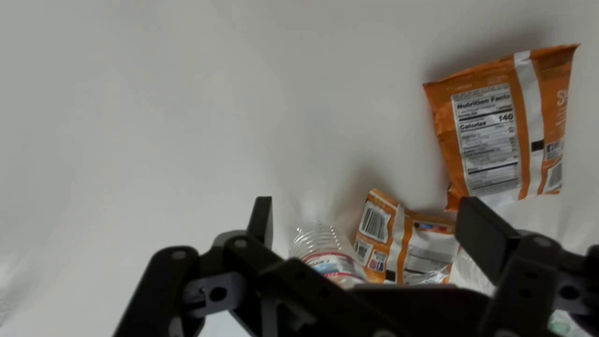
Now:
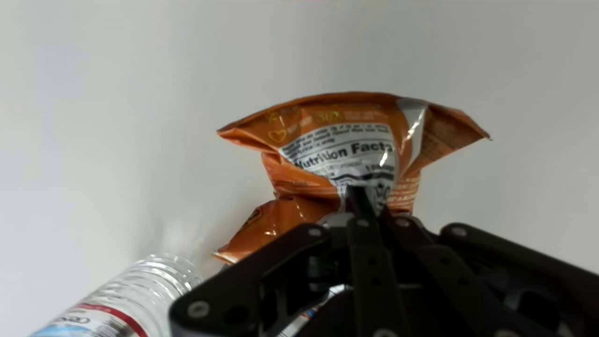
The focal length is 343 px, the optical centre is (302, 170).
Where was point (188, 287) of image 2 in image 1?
[343, 235]
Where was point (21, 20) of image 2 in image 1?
[140, 83]
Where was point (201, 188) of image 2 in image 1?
[318, 164]
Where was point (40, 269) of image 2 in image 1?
hidden
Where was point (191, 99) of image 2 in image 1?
[290, 99]
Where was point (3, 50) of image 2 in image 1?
[134, 110]
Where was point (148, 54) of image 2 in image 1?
[246, 75]
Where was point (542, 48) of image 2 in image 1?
out of view
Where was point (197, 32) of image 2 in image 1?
[279, 45]
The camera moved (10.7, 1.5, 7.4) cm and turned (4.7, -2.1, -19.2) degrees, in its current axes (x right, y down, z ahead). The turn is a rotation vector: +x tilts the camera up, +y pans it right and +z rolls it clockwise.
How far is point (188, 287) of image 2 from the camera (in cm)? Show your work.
Match in image 1: (343, 235)
Lens distortion: small
Corrected for the turn = (343, 235) rotated by (-4.7, 2.1, 19.2) degrees = (328, 277)
Parallax in x = 328 − 188 = 140 px
Pixels from centre = 328 − 302 = 26 px
Depth = (focal length × move right − pixels from centre × move ahead) ÷ parallax = (343 × 10.7 − 26 × 7.4) ÷ 140 = (3670.1 − 192.4) ÷ 140 = 3477.7 ÷ 140 = 24.8 cm
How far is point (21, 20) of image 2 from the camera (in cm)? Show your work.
Match in image 1: (140, 83)
Lens distortion: small
Corrected for the turn = (140, 83) rotated by (-4.7, 2.1, 19.2) degrees = (190, 69)
Parallax in x = 190 − 21 = 169 px
Pixels from centre = 190 − 302 = -112 px
Depth = (focal length × move right − pixels from centre × move ahead) ÷ parallax = (343 × 10.7 − (-112) × 7.4) ÷ 169 = (3670.1 − (-828.8)) ÷ 169 = 4498.9 ÷ 169 = 26.6 cm
